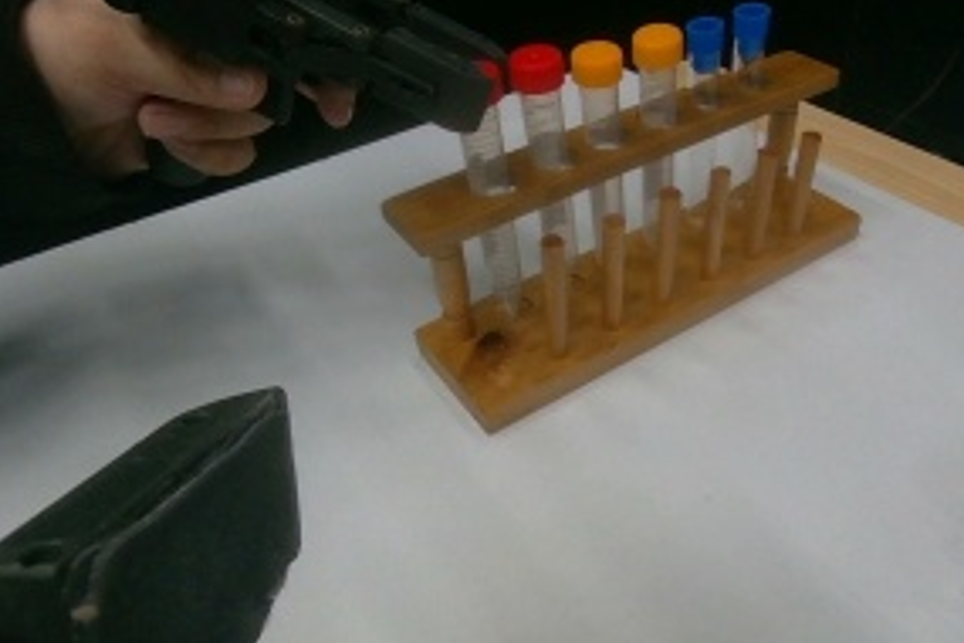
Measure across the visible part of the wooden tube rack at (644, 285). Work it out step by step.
Physical size ≈ 19.4 cm
Edges: (440, 315), (814, 175)
Size in pixels = √((814 − 440)² + (315 − 175)²) = 399 px
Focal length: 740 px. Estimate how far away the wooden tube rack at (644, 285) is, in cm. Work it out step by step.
Depth = focal length × physical size / size in pixels = 740 × 19.4 / 399 = 36.0 cm
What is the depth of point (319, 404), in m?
0.34
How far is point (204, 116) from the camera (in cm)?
28.0
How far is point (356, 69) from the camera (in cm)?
24.9
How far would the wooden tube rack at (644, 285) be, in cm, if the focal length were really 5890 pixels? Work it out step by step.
Depth = focal length × physical size / size in pixels = 5890 × 19.4 / 399 = 286.4 cm
